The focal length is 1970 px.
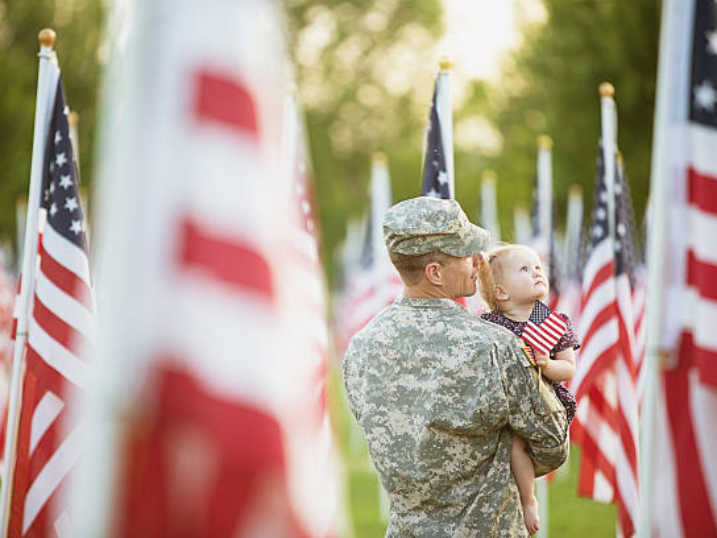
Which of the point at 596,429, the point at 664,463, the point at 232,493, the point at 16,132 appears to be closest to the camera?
the point at 232,493

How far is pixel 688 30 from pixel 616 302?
22.6 ft

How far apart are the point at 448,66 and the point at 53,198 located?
2.54m

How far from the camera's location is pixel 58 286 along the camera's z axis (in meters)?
10.0

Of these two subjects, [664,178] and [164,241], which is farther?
[664,178]

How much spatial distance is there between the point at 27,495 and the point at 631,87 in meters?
36.2

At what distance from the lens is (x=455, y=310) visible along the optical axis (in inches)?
284

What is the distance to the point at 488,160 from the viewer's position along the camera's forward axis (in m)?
74.1

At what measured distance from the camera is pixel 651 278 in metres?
6.30

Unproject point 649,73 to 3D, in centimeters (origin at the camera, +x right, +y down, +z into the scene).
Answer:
(666, -448, 4518)

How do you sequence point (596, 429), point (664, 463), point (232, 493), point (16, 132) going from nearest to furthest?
1. point (232, 493)
2. point (664, 463)
3. point (596, 429)
4. point (16, 132)

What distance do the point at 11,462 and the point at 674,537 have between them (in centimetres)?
426

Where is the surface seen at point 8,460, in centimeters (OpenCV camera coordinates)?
(-167, 92, 940)

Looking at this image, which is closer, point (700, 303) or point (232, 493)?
point (232, 493)

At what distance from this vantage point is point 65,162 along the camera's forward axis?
10.5 meters

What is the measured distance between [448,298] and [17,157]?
53077mm

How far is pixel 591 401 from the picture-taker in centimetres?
1355

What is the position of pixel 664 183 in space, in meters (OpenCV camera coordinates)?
(0.98, -0.27, 6.28)

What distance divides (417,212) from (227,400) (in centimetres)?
278

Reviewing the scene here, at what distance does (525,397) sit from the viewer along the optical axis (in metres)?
6.90

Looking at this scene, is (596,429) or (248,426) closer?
(248,426)

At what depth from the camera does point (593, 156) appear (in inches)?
1886

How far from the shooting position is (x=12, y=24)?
2406 inches
